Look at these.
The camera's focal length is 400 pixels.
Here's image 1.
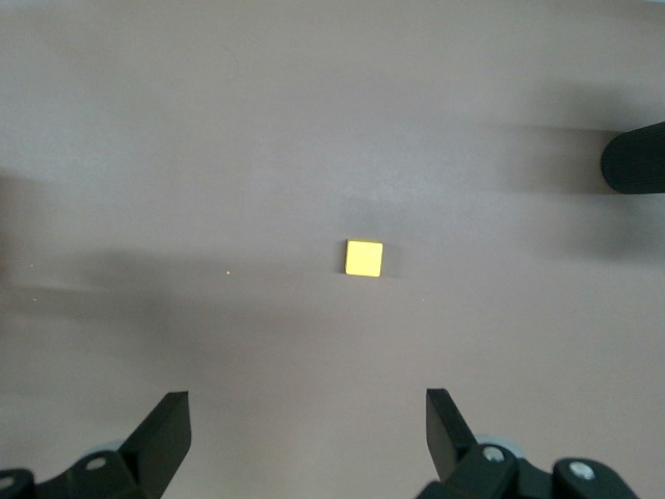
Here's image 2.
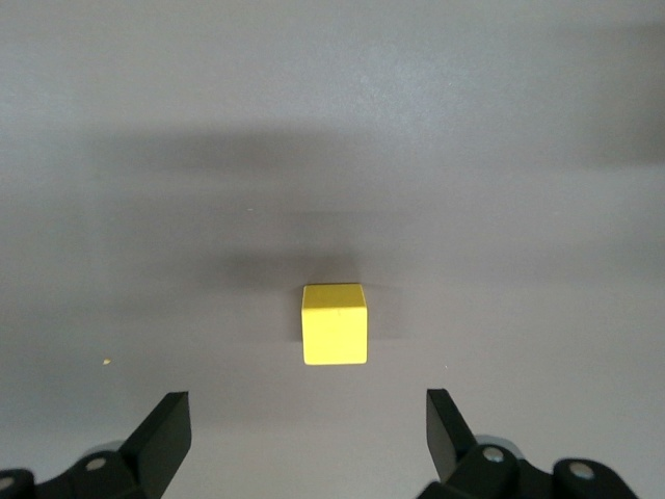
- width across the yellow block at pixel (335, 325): 51 mm
